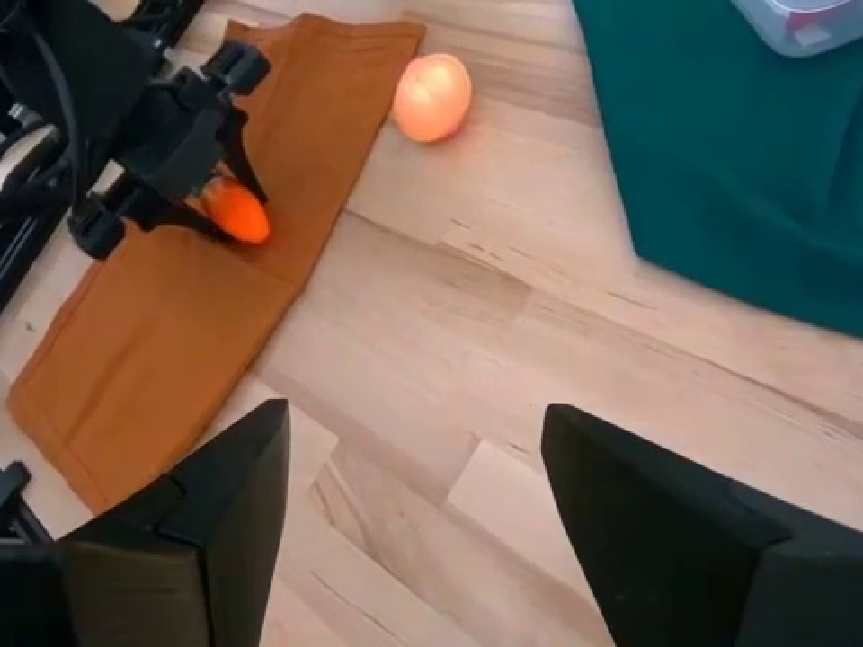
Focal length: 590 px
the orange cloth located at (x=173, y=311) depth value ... 47 centimeters
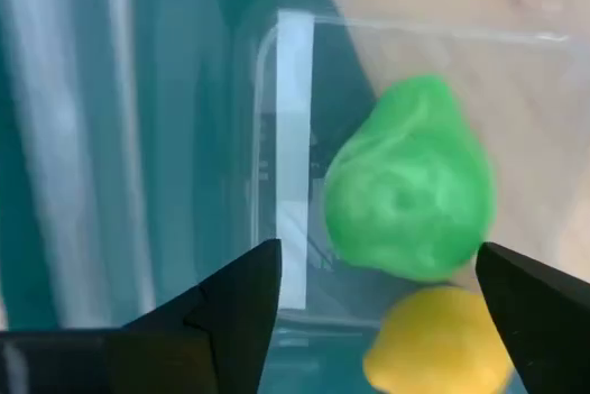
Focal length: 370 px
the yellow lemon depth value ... 12 centimeters
